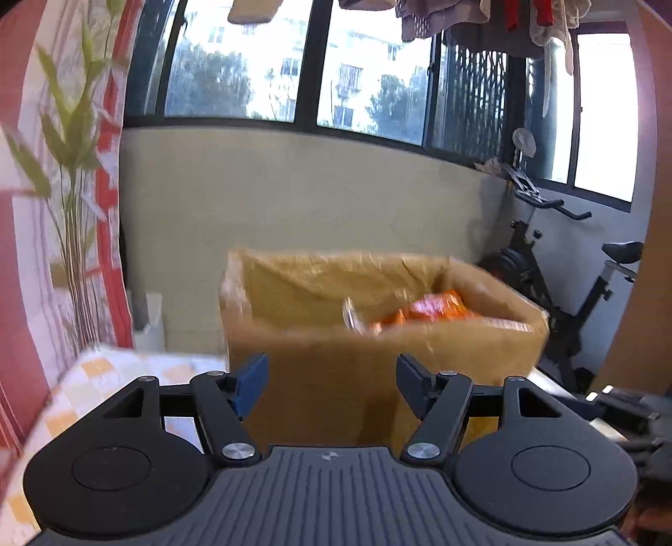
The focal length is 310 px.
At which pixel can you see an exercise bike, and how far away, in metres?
(592, 301), 1.056 metres

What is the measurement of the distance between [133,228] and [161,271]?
0.244 m

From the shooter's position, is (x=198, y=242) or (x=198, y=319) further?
(x=198, y=319)

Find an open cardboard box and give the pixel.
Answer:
(461, 348)

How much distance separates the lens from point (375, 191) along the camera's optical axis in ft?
5.023

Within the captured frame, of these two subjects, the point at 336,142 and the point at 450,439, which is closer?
the point at 450,439

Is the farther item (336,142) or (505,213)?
(505,213)

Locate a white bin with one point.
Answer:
(151,319)

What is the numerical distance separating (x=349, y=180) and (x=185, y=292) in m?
0.958

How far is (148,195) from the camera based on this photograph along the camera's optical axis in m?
1.176

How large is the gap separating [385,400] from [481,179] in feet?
6.154

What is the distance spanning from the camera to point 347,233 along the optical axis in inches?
61.65

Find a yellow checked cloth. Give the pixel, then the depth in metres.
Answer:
(96,378), 0.390 metres

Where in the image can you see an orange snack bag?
(431, 308)

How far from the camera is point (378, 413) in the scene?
23.4cm

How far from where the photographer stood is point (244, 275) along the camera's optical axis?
0.348m

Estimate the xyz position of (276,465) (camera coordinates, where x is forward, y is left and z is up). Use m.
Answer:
(0.056, 0.011, -0.037)

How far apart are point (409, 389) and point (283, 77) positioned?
1.633 m

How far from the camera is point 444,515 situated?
1.59 inches

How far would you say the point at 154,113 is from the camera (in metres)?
1.161

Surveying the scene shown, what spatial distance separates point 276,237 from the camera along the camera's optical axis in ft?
4.764

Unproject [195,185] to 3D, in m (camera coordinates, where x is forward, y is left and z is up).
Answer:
(1.239, 0.590, 0.438)
